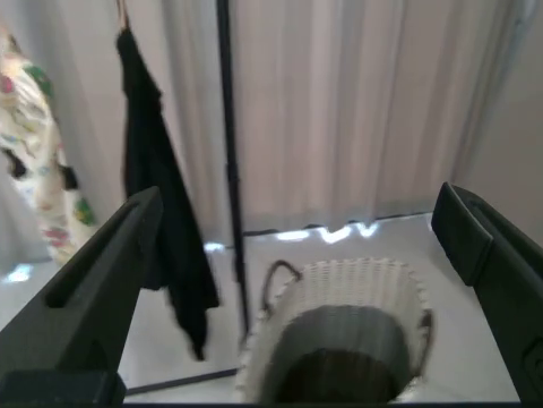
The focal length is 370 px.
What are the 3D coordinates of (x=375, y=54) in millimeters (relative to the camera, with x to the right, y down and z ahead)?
(383, -552, 1355)

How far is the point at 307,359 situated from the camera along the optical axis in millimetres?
1023

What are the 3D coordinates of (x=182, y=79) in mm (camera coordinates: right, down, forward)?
(-311, -433, 1280)

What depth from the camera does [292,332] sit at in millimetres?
961

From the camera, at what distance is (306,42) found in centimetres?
129.5

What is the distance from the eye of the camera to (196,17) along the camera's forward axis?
1172 mm

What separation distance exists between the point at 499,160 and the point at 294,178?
2.628 ft

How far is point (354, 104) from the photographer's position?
1467 mm

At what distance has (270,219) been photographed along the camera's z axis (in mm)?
1739

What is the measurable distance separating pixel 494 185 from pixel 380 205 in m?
0.526

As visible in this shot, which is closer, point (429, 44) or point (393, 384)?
point (393, 384)

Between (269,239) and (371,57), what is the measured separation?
89.6 centimetres

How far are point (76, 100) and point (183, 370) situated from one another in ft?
3.283

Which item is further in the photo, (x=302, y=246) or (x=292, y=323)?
(x=302, y=246)

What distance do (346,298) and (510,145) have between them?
34.13 inches

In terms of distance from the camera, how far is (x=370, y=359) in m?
1.021

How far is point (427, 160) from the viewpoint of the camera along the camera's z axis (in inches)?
66.29

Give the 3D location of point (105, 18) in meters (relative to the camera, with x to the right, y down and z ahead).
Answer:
(-0.534, -0.595, 1.168)

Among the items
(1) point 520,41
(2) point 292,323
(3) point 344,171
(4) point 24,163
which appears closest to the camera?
(4) point 24,163

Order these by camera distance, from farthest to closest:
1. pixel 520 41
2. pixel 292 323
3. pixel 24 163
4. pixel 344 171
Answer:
1. pixel 344 171
2. pixel 520 41
3. pixel 292 323
4. pixel 24 163

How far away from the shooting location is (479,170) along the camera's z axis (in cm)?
145.9

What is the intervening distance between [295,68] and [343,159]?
0.461m

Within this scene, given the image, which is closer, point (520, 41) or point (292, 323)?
point (292, 323)
